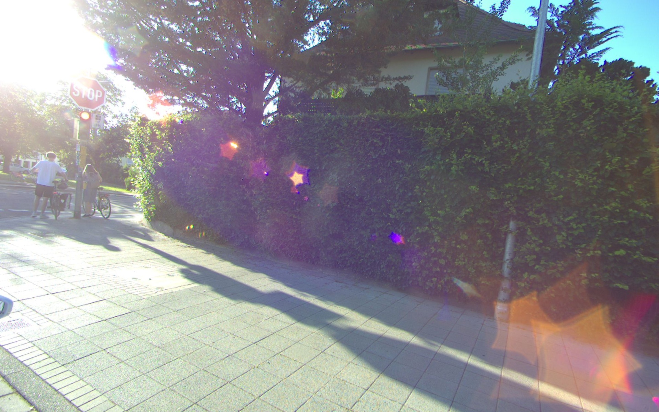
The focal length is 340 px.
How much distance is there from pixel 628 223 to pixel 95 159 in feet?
130

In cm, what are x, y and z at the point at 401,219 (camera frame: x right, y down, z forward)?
(115, 7, 554)

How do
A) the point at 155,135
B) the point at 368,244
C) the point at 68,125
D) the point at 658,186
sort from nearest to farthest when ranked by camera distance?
the point at 658,186 < the point at 368,244 < the point at 155,135 < the point at 68,125

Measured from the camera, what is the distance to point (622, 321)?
4232 mm

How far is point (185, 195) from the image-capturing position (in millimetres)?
8153

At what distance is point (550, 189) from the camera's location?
14.7 feet

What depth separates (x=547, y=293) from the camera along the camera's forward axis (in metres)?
4.51

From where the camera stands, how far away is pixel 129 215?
1318cm

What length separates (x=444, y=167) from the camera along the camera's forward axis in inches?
198

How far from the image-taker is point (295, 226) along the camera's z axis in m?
6.52

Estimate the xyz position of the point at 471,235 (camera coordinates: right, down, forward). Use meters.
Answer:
(2.09, 0.29, 5.04)

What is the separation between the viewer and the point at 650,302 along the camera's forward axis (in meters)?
4.47

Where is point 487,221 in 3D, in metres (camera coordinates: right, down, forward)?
(2.23, 0.09, 4.82)

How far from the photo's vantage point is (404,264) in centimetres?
557

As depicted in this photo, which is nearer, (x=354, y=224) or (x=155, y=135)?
(x=354, y=224)

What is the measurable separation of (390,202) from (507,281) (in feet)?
6.65

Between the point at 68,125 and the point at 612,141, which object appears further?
the point at 68,125

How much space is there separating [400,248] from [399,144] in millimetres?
1640

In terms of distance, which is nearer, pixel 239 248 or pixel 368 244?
pixel 368 244

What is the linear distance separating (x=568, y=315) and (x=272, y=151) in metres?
5.42

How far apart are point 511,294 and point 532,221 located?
1.02 m

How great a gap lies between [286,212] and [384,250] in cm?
211

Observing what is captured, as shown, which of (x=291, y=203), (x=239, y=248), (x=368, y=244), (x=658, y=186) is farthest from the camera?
(x=239, y=248)
